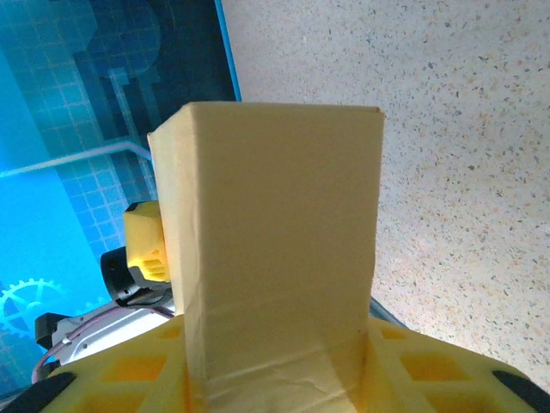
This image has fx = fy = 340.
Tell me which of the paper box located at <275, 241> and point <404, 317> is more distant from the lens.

point <404, 317>

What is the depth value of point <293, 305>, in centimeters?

about 7.1 centimeters

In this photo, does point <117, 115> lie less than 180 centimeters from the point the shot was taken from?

yes

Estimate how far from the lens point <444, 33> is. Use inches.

about 8.3 inches

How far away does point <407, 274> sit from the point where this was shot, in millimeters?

about 324 millimeters

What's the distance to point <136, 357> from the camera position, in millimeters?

about 72 millimeters

